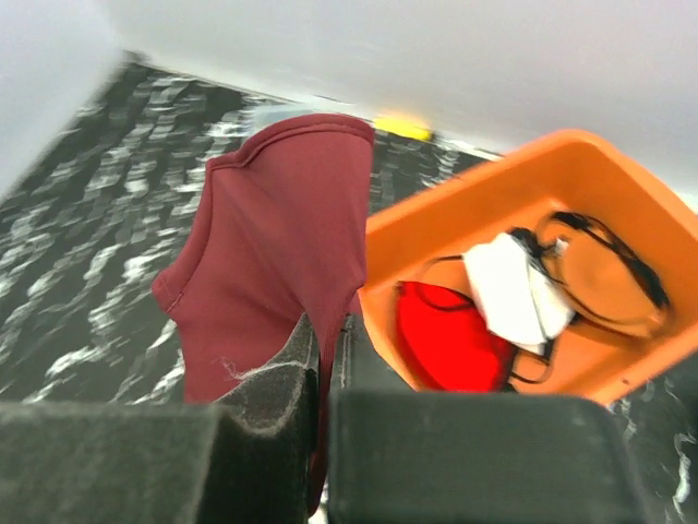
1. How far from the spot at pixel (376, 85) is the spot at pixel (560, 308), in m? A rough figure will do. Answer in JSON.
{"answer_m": 0.42}
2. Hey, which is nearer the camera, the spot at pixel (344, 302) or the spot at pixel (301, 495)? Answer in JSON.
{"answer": "spot at pixel (301, 495)"}
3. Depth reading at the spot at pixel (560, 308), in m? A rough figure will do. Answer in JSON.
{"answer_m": 0.54}
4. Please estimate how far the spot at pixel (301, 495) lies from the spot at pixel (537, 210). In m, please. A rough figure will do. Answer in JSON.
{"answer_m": 0.63}
